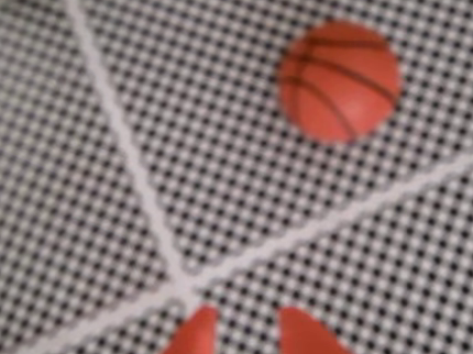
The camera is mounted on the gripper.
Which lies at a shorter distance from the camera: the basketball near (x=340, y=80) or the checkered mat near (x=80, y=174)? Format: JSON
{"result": "basketball"}

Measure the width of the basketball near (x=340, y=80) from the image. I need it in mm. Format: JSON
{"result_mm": 55}

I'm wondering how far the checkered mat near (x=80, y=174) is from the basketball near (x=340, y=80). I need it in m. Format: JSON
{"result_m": 0.156}

